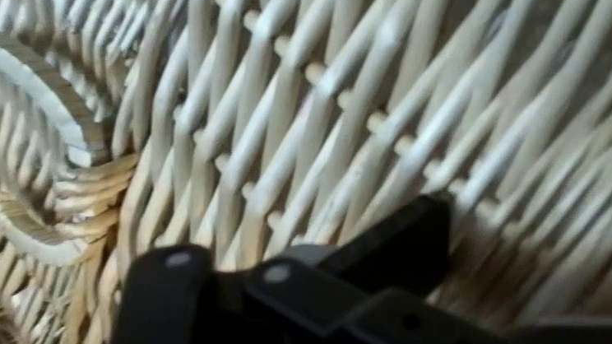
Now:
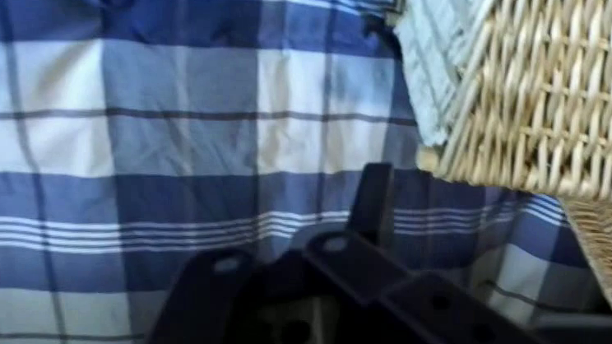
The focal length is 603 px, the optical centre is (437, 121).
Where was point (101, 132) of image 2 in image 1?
out of view
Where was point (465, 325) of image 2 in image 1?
on the gripper
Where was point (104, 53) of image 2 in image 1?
out of view
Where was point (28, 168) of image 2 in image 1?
out of view
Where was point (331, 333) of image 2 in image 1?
on the gripper
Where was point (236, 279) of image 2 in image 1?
on the gripper
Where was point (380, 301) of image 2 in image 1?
on the gripper
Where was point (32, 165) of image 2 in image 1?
out of view
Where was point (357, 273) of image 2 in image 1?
on the gripper
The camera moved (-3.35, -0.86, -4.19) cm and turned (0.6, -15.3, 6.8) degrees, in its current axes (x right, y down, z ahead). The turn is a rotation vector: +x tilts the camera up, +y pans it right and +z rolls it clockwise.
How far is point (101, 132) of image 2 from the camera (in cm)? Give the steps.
Match in image 1: out of view, so can't triangulate
Estimated depth ≈ 64.7 cm
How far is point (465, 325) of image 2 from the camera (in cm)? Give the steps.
Match in image 1: it moves with the camera, so can't triangulate
Estimated depth ≈ 8.7 cm
